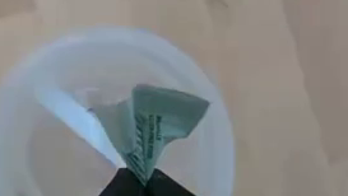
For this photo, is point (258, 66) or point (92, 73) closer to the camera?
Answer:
point (92, 73)
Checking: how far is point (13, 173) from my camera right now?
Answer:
0.153 meters
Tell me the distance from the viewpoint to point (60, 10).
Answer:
0.208 meters
